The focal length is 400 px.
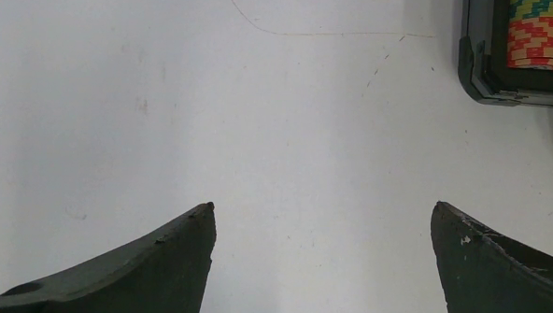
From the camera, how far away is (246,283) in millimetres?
314

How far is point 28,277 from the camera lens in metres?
0.32

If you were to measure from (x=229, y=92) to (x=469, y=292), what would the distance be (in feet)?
0.80

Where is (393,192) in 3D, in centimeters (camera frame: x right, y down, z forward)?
(9.4, 2.8, 31.2)

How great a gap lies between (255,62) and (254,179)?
0.09 metres

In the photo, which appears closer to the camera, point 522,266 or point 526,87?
point 522,266

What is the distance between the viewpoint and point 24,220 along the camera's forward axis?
1.039 ft

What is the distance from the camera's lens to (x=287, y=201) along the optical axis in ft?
1.03

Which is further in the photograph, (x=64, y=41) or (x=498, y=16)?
(x=64, y=41)

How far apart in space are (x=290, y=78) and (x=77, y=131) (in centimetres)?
16.3

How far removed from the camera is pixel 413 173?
311 mm

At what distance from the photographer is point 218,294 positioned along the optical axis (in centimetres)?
31.4

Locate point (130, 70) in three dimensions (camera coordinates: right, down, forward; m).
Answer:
(-0.108, -0.064, 0.315)

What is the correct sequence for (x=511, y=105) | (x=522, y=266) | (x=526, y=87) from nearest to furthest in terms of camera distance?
(x=522, y=266), (x=526, y=87), (x=511, y=105)

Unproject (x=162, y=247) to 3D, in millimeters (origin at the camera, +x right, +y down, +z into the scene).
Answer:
(-28, 23, 105)

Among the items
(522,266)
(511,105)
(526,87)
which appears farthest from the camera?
(511,105)

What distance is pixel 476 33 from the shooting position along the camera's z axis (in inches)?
10.82

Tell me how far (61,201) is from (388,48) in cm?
27.4

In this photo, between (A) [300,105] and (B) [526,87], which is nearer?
(B) [526,87]

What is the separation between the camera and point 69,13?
31.6 centimetres

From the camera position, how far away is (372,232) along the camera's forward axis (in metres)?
0.31

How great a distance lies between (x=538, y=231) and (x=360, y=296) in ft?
0.52

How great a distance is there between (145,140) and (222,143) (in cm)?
5.7
